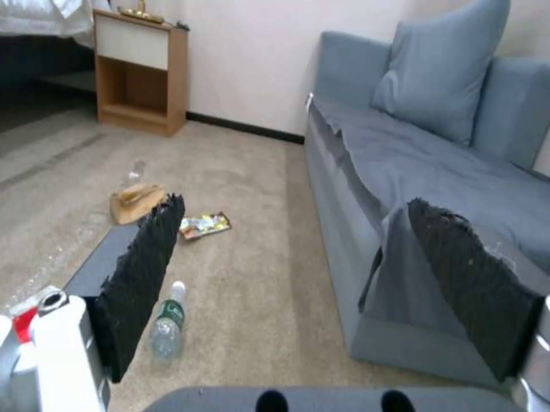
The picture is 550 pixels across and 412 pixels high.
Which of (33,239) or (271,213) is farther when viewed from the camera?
(271,213)

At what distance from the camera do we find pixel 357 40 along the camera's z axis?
1.666 meters

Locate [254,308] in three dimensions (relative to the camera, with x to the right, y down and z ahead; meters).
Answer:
(-0.054, 0.195, 0.711)

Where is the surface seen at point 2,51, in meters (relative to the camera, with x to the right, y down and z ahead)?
(-1.031, -0.438, 1.051)

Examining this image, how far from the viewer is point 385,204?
1.686 feet

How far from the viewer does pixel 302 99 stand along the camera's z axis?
74.25 inches

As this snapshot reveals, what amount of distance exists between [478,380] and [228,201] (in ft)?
2.865

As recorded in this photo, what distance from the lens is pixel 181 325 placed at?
0.570 meters

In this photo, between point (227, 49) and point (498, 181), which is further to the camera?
point (227, 49)

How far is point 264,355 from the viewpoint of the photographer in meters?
0.609

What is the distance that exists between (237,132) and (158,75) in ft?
1.821

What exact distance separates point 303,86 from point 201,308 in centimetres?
147.3

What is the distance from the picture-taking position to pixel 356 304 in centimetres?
62.4

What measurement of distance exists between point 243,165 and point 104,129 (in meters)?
0.765

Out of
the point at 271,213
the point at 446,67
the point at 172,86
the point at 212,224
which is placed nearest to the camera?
the point at 212,224

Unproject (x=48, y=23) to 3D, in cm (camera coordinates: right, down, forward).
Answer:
(-96.0, -58.2, 117.2)

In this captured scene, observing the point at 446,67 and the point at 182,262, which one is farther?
the point at 446,67

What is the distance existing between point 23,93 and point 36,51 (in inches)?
28.25

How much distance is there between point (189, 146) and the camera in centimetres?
153.6

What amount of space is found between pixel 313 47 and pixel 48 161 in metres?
1.488

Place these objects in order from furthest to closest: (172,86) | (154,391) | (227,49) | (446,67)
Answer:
(227,49), (172,86), (446,67), (154,391)

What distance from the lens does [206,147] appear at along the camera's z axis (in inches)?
61.13

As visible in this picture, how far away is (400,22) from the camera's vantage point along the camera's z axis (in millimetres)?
1694
